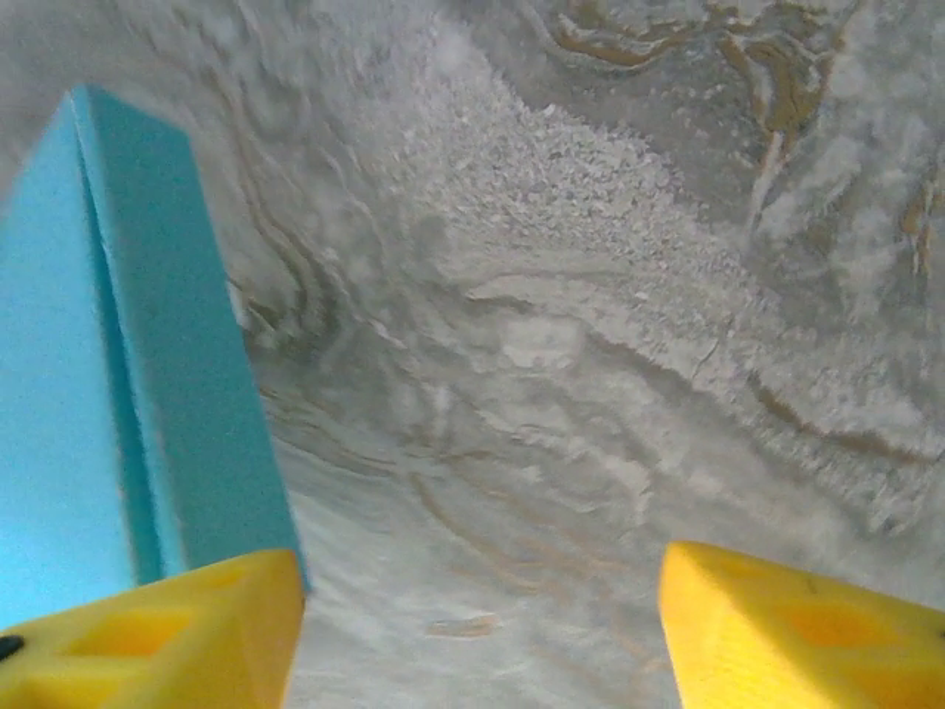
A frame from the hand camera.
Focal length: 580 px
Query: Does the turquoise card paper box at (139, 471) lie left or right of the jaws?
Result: Left
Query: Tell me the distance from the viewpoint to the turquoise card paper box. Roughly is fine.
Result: 120 mm
